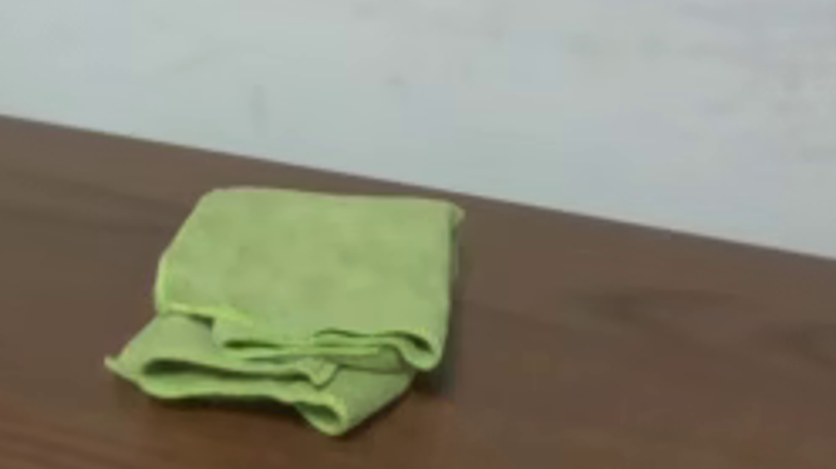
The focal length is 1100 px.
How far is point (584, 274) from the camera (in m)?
0.555
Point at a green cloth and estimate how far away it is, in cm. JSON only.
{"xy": [305, 278], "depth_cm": 45.0}
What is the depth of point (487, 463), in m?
0.414
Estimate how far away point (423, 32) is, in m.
0.620
